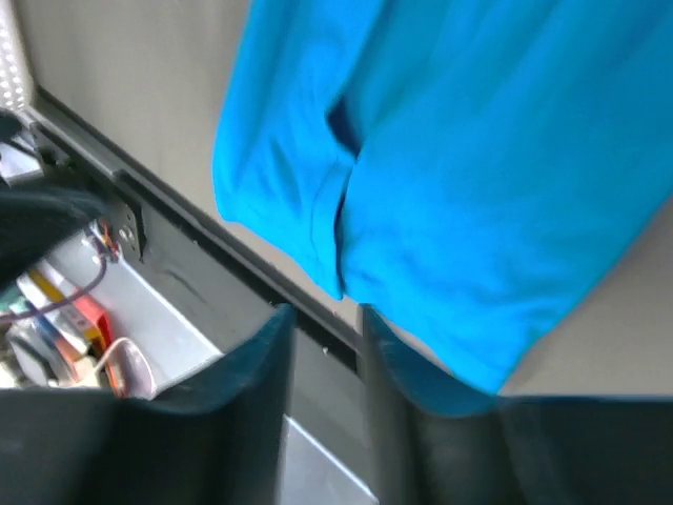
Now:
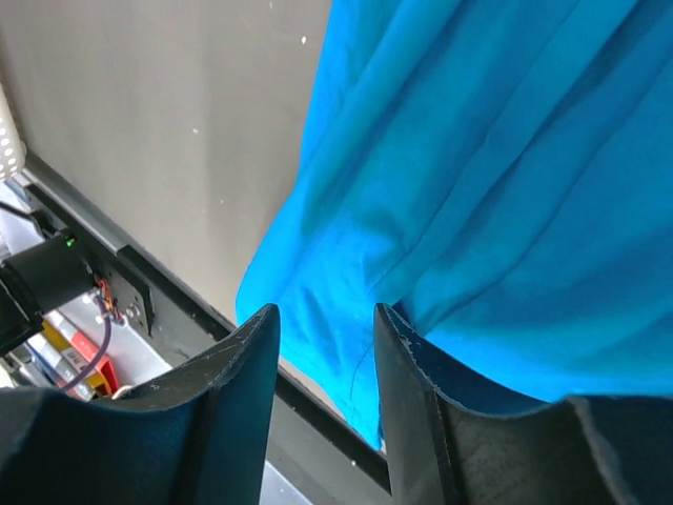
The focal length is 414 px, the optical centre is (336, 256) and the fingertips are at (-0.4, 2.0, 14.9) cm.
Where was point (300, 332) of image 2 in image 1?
[267, 189]
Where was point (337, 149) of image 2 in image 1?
out of view
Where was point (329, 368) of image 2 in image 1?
[291, 214]
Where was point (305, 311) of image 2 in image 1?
[271, 163]
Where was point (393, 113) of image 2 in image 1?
out of view
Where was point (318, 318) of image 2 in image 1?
[282, 165]
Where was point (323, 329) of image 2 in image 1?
[286, 175]
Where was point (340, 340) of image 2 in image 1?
[301, 182]
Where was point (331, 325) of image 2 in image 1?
[294, 170]
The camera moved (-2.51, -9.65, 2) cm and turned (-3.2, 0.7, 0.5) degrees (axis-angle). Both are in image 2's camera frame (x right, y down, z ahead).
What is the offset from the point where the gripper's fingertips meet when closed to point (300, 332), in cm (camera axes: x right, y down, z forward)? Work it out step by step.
In image 1: (267, 189)
Lens distortion: small
With the camera's turn undone = (267, 189) rotated by (3.2, -0.7, -0.5) degrees = (260, 165)
Parallax in y = 165 - 332 = -167 px
Pixels from centre = 165 - 256 = -91 px
Depth = (focal length · move down - pixels from centre · move ahead) / parallax = (414 · (-9.65) - (-91) · 2) / (-167) = (-3995.1 - (-182)) / (-167) = -3813.1 / (-167) = 22.8 cm
Right of the camera = (x - centre x) · depth / focal length = (300 - 336) · 22.8 / 414 = -2.0 cm
Down from the camera = (y - centre y) · depth / focal length = (332 - 256) · 22.8 / 414 = 4.2 cm
Offset = (right, down, depth) - fingertips = (-2.0, 4.2, 22.8) - (-0.4, 2.0, 14.9) = (-1.6, 2.2, 7.9) cm
Between the fingers? no
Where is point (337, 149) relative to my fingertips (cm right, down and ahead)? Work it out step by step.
In image 1: out of view, so can't triangulate
Estimated depth ≈ 15.1 cm
Right of the camera = (x - centre x) · depth / focal length = (337 - 336) · 15.1 / 414 = 0.0 cm
Down from the camera = (y - centre y) · depth / focal length = (149 - 256) · 15.1 / 414 = -3.9 cm
Offset = (right, down, depth) - fingertips = (0.0, -3.9, 15.1) - (-0.4, 2.0, 14.9) = (0.4, -5.9, 0.2) cm
Between the fingers? no
